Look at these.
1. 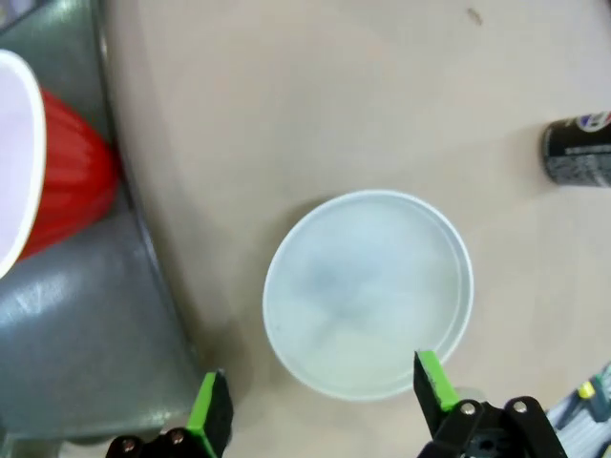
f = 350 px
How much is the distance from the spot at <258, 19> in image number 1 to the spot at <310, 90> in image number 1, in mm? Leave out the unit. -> 59
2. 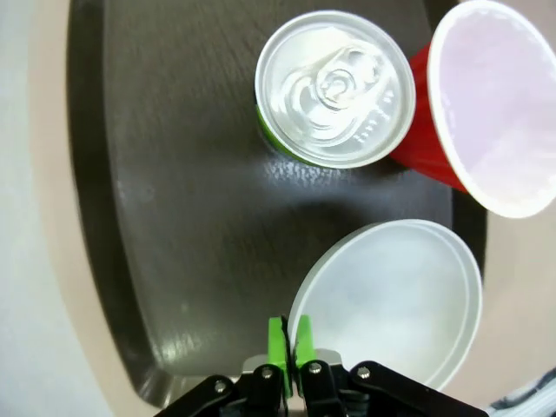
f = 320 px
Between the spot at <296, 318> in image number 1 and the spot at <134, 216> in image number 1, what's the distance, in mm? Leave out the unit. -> 110
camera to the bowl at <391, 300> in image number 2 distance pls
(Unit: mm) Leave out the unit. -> 172
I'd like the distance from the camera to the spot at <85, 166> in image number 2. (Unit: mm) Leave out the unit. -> 191
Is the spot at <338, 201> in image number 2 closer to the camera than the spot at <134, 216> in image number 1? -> no
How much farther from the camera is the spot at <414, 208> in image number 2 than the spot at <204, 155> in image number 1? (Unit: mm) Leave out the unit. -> 32
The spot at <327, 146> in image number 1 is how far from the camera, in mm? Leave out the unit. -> 205
